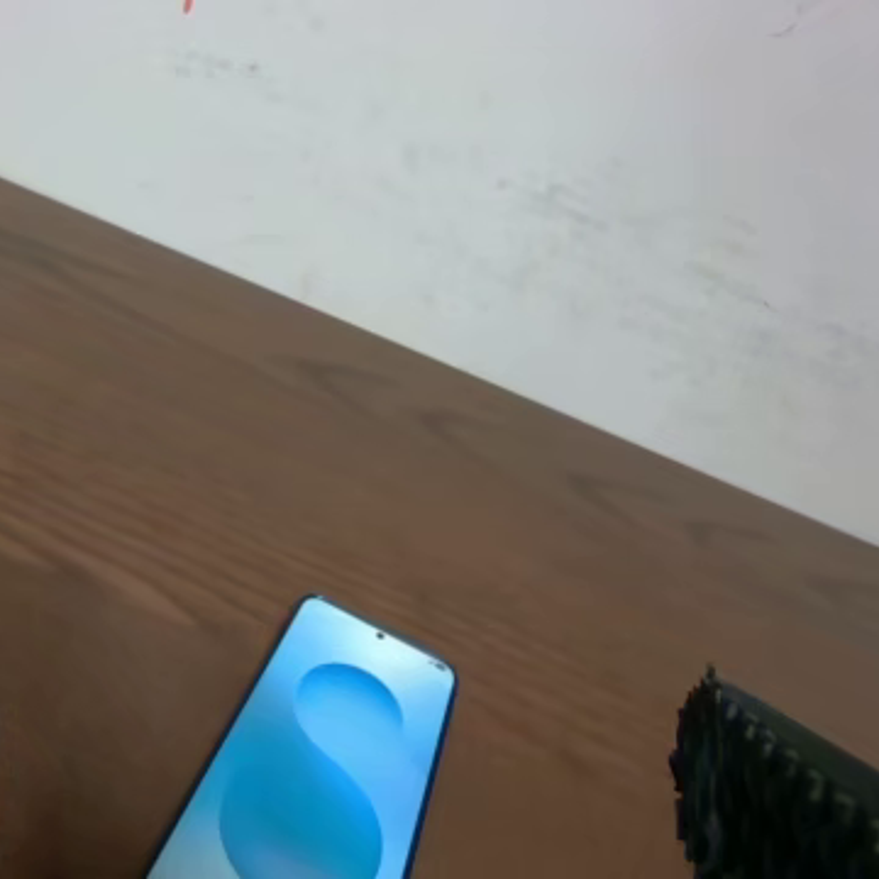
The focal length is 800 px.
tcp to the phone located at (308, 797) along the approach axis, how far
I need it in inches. 4.5 inches.
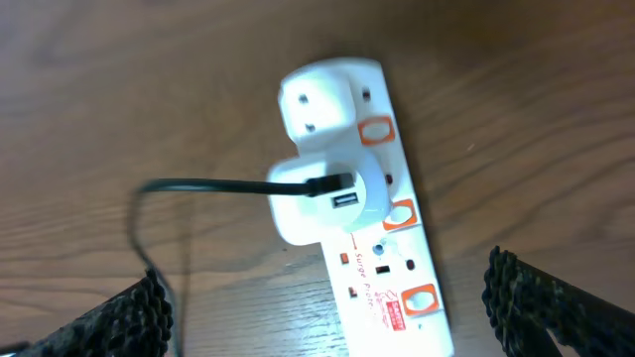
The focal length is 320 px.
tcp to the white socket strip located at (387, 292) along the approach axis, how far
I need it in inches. 3.3 inches.
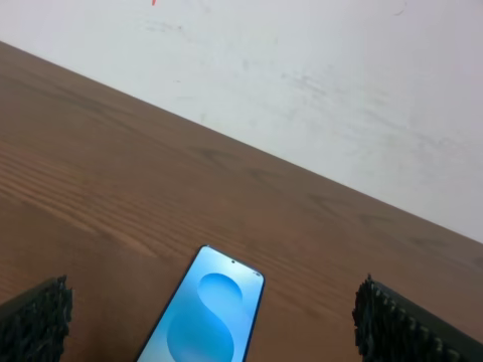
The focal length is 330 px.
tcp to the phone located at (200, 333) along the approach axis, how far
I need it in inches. 4.3 inches.
